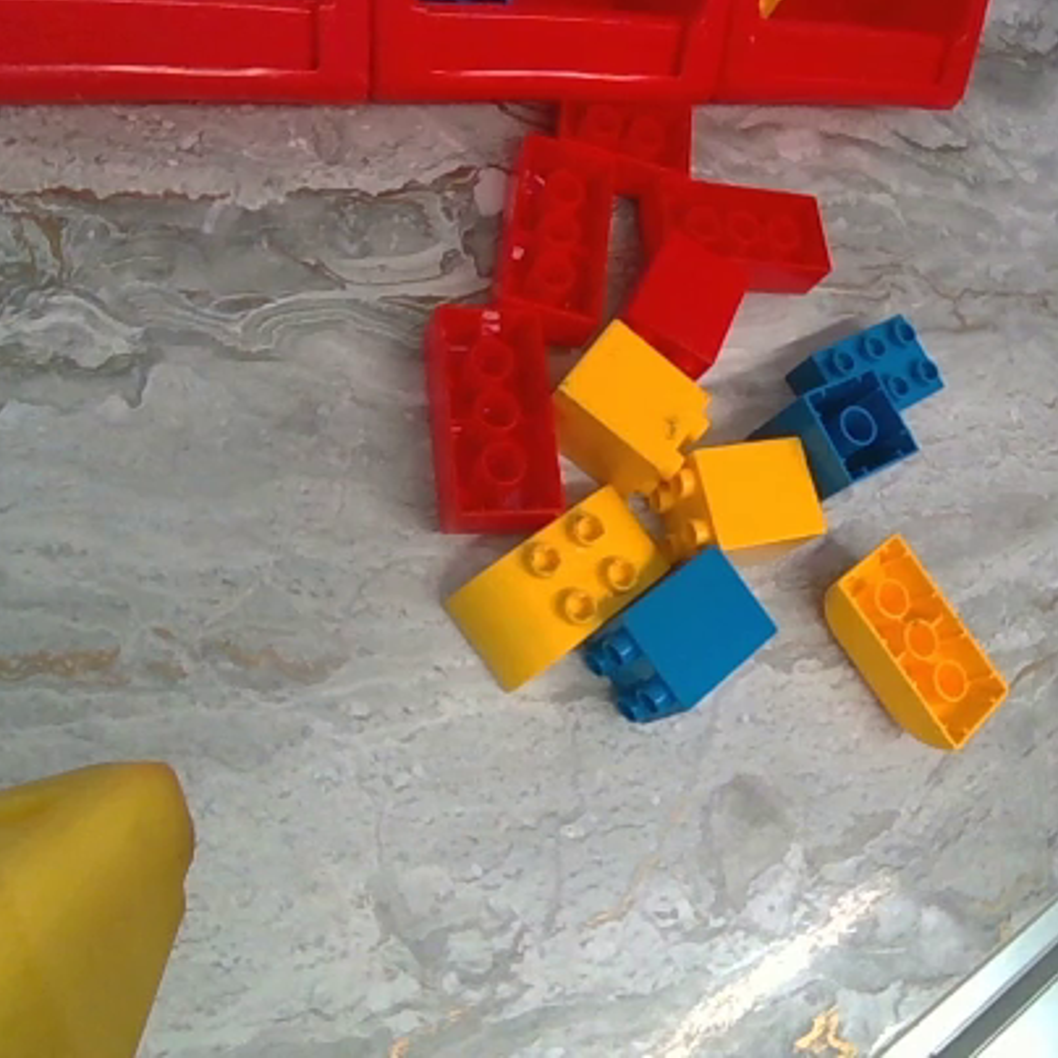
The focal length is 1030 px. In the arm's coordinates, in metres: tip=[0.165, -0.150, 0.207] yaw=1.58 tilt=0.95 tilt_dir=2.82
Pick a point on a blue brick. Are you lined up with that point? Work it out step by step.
Blue brick: at (690, 632)
Going straight down, the gripper lands at: (370, 866)
Offset right in the picture ≈ 0.075 m
Offset up in the picture ≈ 0.061 m
Picture right, in the arm's axes = (cos(yaw), sin(yaw)) = (cos(1.58), sin(1.58)) = (-0.009, 1.000)
Picture up, in the arm's axes = (-sin(yaw), cos(yaw)) = (-1.000, -0.009)
Move = offset right × picture right + offset up × picture up = 0.075 × (-0.009, 1.000) + 0.061 × (-1.000, -0.009) = (-0.062, 0.074) m
New position = tip + move = (0.165, -0.150) + (-0.062, 0.074) = (0.103, -0.076) m
Length of the move = √((-0.062)² + 0.074²) = 0.097 m
Lined up (within 0.02 m)? 0.097 ≥ 0.02, so no
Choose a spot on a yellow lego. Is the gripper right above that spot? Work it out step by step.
Yellow lego: at (928, 671)
Going straight down, the gripper lands at: (370, 866)
Offset right in the picture ≈ 0.163 m
Offset up in the picture ≈ 0.061 m
Picture right, in the arm's axes = (cos(yaw), sin(yaw)) = (cos(1.58), sin(1.58)) = (-0.009, 1.000)
Picture up, in the arm's axes = (-sin(yaw), cos(yaw)) = (-1.000, -0.009)
Move = offset right × picture right + offset up × picture up = 0.163 × (-0.009, 1.000) + 0.061 × (-1.000, -0.009) = (-0.062, 0.162) m
New position = tip + move = (0.165, -0.150) + (-0.062, 0.162) = (0.103, 0.012) m
Length of the move = √((-0.062)² + 0.162²) = 0.173 m
Lined up (within 0.02 m)? 0.173 ≥ 0.02, so no
